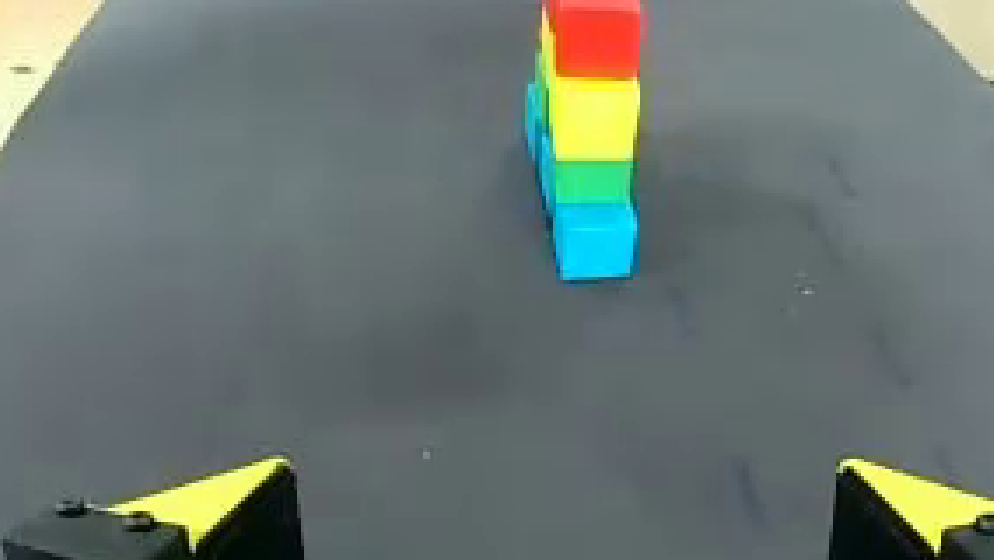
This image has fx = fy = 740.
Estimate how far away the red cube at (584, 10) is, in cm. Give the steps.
Real size: about 3.4 cm
Edge pixels: (547, 10), (642, 10)
Size in pixels = 642 - 547 = 95 px
Depth = focal length * real size / size in pixels = 740 * 3.4 / 95 = 26.5 cm
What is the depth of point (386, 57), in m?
0.444
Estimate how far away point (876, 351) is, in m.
0.295
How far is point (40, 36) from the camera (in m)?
1.953
